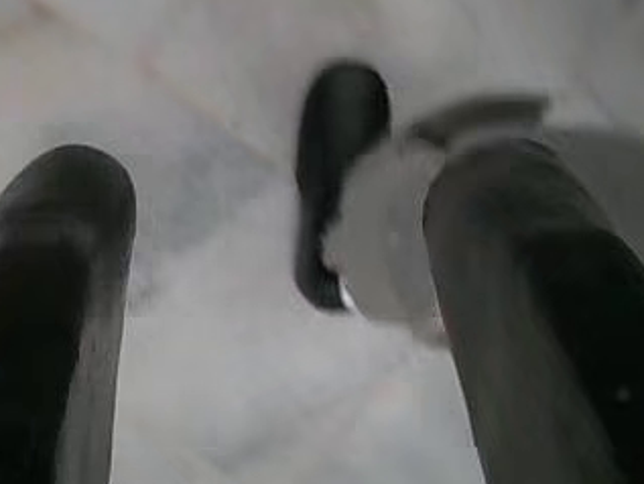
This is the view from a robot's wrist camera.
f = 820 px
### Depth estimate for point (179, 460), please. Answer in a sentence.
The z-distance from the camera to point (179, 460) is 655 mm.

### What is the depth value of point (248, 70)? Answer in a sentence.
Point (248, 70) has a depth from the camera of 589 mm.

### Give the depth of point (545, 9) relative to the camera. Answer in a sentence.
Point (545, 9) is at a depth of 612 mm.

